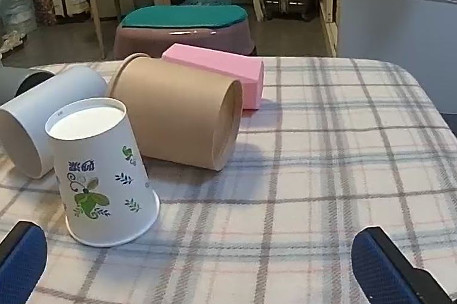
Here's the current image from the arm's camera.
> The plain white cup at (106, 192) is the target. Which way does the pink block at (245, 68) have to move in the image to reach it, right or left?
left
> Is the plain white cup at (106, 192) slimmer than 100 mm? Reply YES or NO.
YES.
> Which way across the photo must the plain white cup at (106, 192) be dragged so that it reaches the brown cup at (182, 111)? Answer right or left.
right
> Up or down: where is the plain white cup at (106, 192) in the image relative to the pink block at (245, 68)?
down
